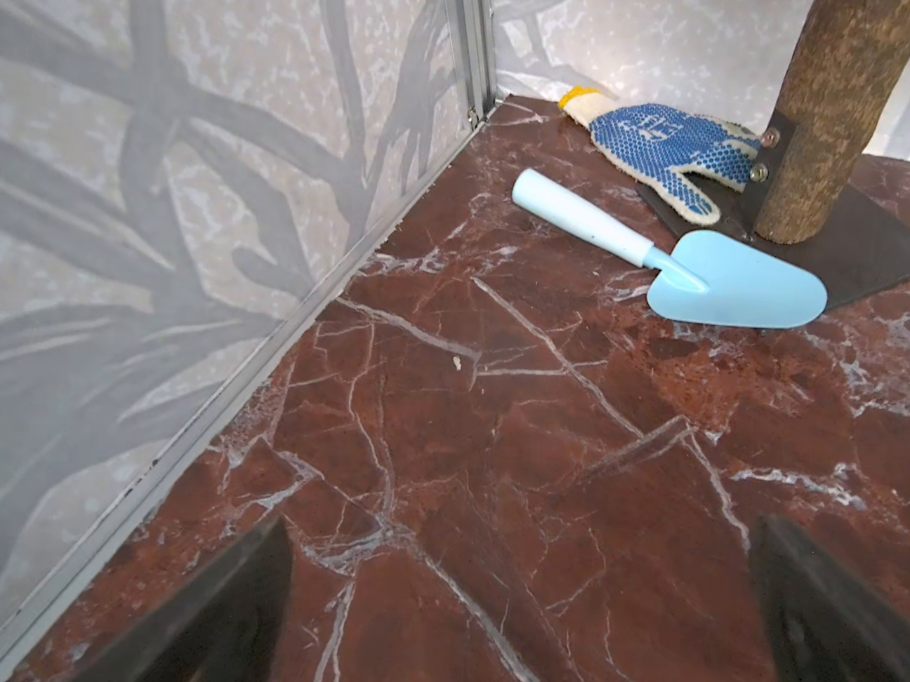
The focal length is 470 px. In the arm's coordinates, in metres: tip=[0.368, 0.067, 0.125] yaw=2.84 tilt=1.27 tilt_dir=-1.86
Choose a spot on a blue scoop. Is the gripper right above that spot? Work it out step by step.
Blue scoop: pixel (722, 283)
Spot straight below the gripper: (530, 661)
Offset right in the image ≈ 0.120 m
Offset up in the image ≈ 0.171 m
Image right, in the arm's axes = (cos(yaw), sin(yaw)) = (cos(2.84), sin(2.84)) = (-0.955, 0.297)
Image up, in the arm's axes = (-sin(yaw), cos(yaw)) = (-0.297, -0.955)
Move = offset right × image right + offset up × image up = 0.120 × (-0.955, 0.297) + 0.171 × (-0.297, -0.955) = (-0.165, -0.128) m
Target = tip + move = (0.368, 0.067) + (-0.165, -0.128) = (0.203, -0.061) m
Length of the move = √((-0.165)² + (-0.128)²) = 0.209 m
Lined up (within 0.02 m)? 0.209 ≥ 0.02, so no
